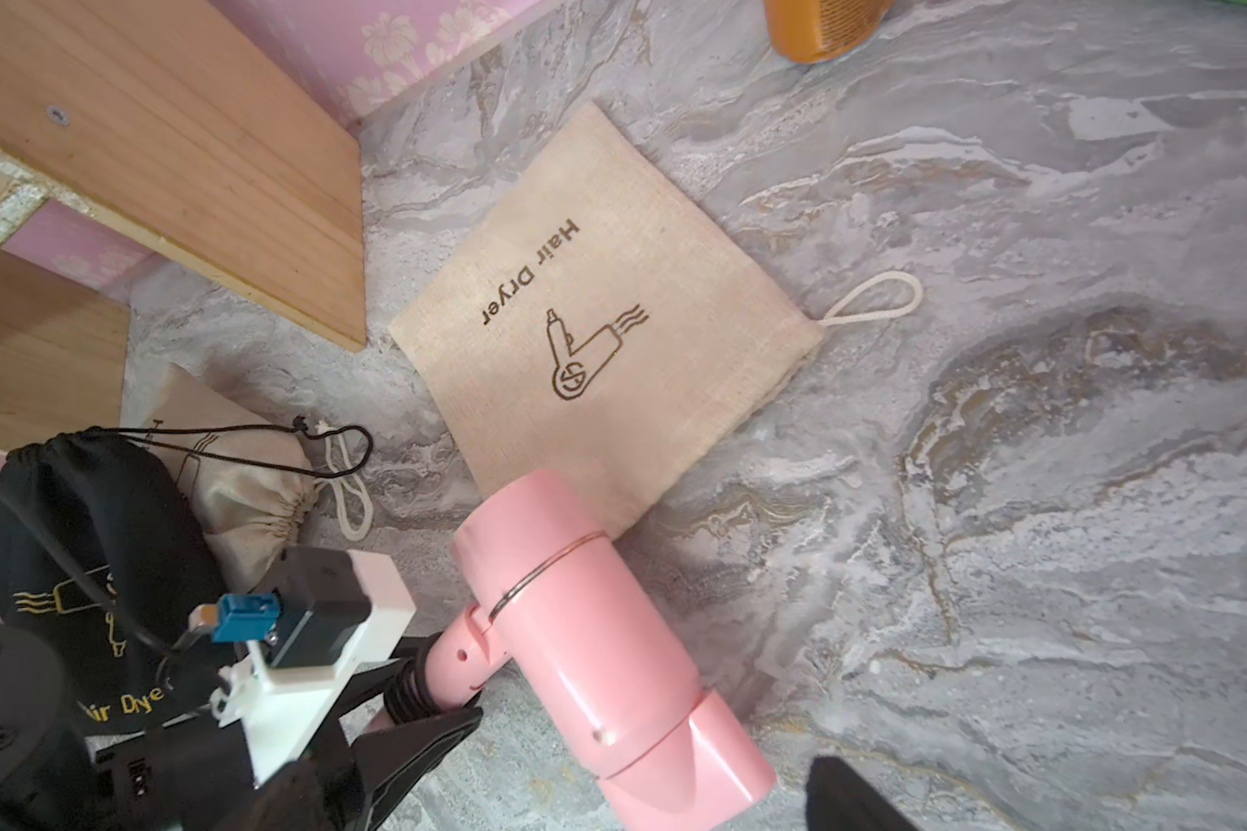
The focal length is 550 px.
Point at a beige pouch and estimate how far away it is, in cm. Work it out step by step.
Position in the image: (598, 337)
Opposite edges: (471, 469), (708, 218)
Apparent size = √((708 − 471)² + (469 − 218)²) = 345 px
Real size ≈ 20.5 cm
Distance from the camera = focal length × real size / apparent size = 550 × 20.5 / 345 = 32.7 cm
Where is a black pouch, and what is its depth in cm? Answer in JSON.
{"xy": [88, 480], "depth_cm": 36.2}
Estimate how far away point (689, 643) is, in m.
0.29
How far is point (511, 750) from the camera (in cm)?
32.6
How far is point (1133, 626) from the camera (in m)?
0.21
